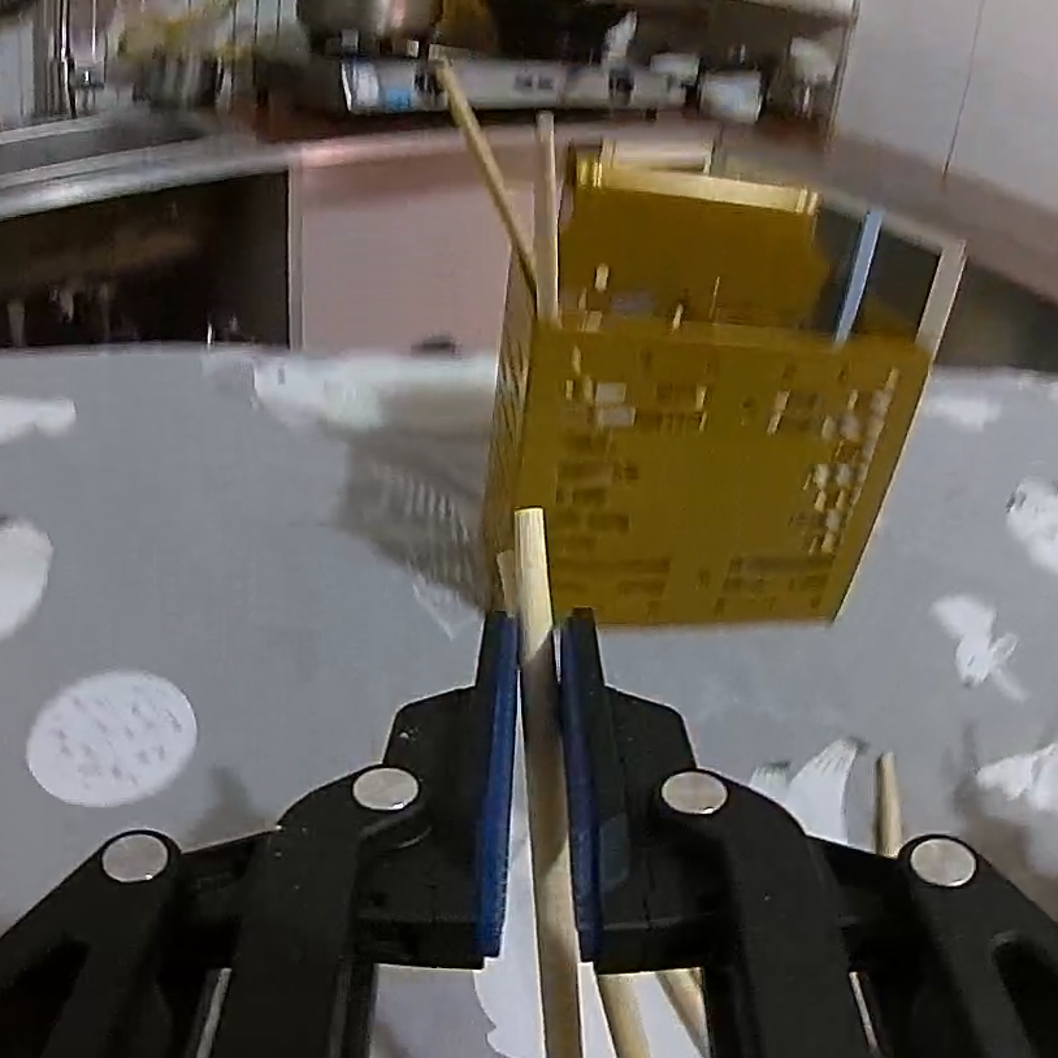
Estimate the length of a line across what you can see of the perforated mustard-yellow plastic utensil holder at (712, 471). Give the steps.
Real span ≈ 18.0 cm
Opposite edges: (685, 623), (734, 182)
Span in pixels = √((734 − 685)² + (623 − 182)²) = 444 px
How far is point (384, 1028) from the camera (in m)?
0.169
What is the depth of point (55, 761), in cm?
21.7
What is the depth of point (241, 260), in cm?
113.1
